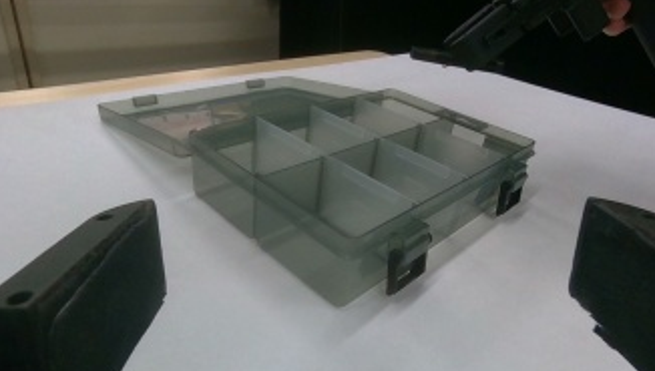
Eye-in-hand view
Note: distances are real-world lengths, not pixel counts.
**Question:** What is the Euclidean distance between pixel (x=372, y=121) and pixel (x=31, y=117)?
**Answer:** 265mm

**Question:** Tell me if pixel (x=629, y=255) is nearer to the camera than 50mm. (Y/N)
**Answer:** N

**Question:** At what distance from the camera does pixel (x=372, y=121) appear?
**Answer:** 338mm

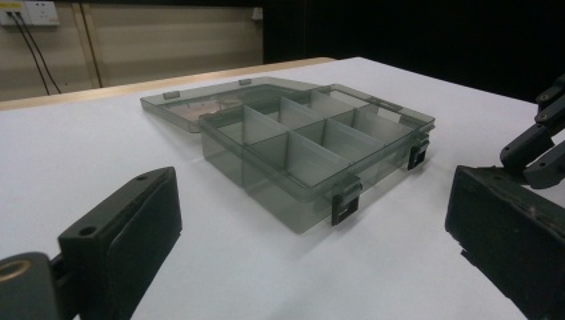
**Question:** What is the Euclidean distance between pixel (x=80, y=88) and pixel (x=419, y=210)?
**Answer:** 1518mm

**Question:** Tell me if pixel (x=517, y=252) is nearer to the camera than 140mm. (Y/N)
**Answer:** Y

**Question:** At what distance from the camera does pixel (x=388, y=22) appear?
**Answer:** 1087mm

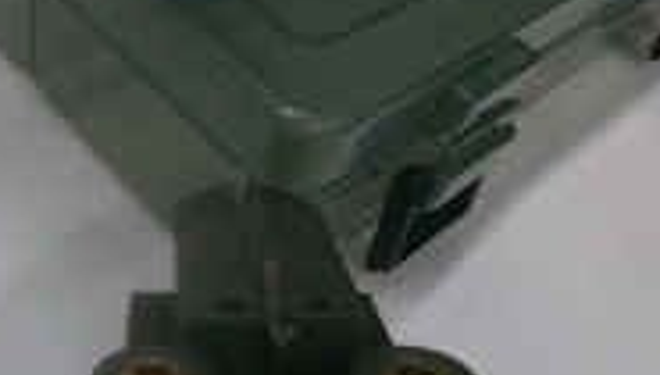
**Question:** What is the Euclidean distance between pixel (x=594, y=69) and pixel (x=94, y=316)?
**Answer:** 148mm

**Question:** Tell me if pixel (x=590, y=69) is nearer to the camera than 320mm. (Y/N)
**Answer:** Y

**Question:** At what distance from the camera does pixel (x=94, y=316) appear?
**Answer:** 124mm

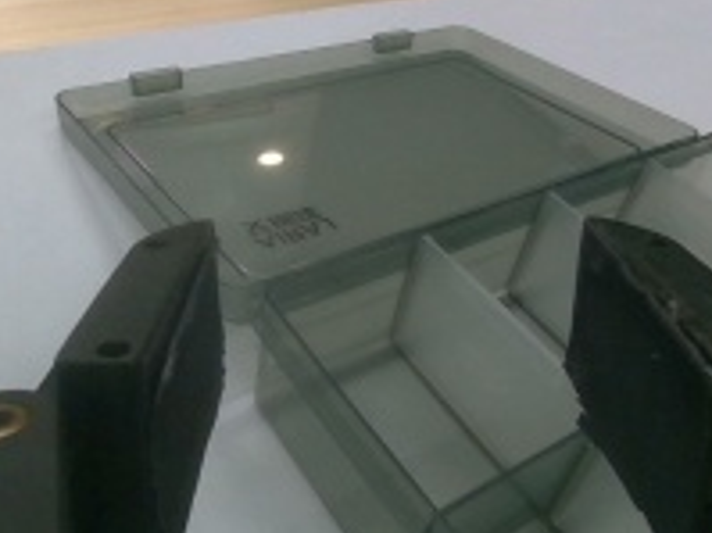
**Question:** What is the Euclidean distance between pixel (x=327, y=94) and pixel (x=316, y=270)?
**Answer:** 149mm

**Question:** Tell me if pixel (x=481, y=352) is nearer to the camera than 100mm. (Y/N)
**Answer:** N

**Question:** At what distance from the camera does pixel (x=284, y=377) appear?
**Answer:** 185mm

